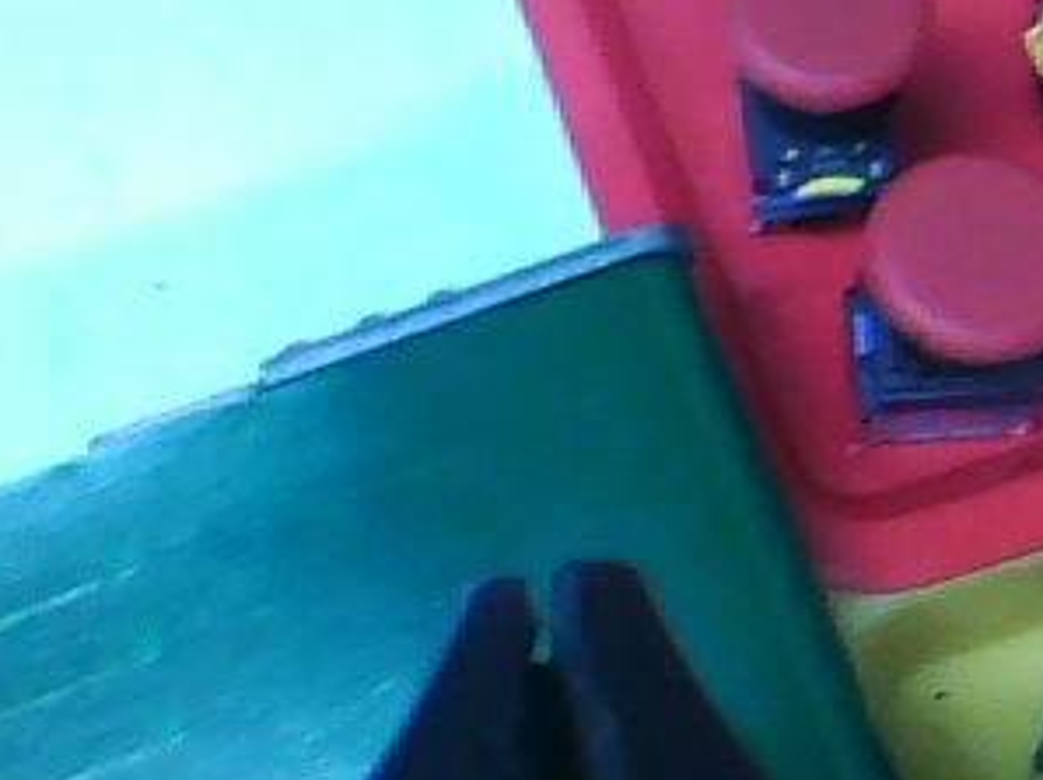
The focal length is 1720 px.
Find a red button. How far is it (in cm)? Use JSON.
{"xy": [978, 253], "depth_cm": 29.1}
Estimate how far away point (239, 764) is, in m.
0.281
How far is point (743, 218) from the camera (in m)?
0.379
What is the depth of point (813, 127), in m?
0.340
